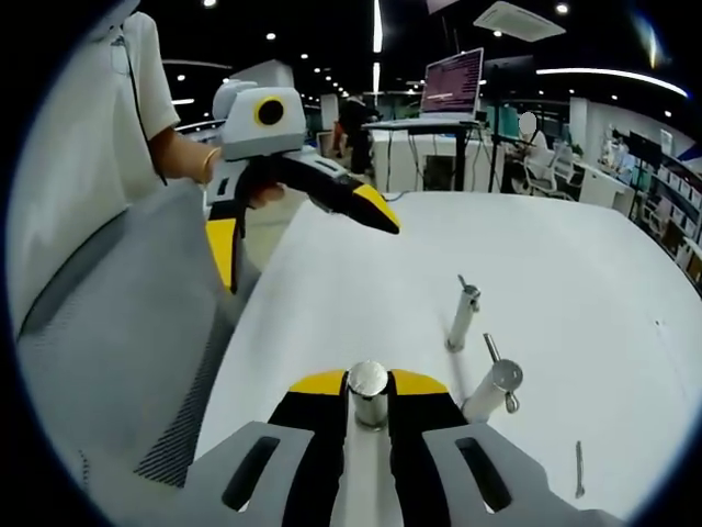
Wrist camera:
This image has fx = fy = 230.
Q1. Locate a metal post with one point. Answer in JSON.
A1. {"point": [370, 393]}

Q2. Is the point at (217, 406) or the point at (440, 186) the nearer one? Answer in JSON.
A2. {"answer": "point at (217, 406)"}

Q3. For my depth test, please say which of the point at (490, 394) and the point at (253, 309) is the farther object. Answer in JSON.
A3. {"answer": "point at (253, 309)"}

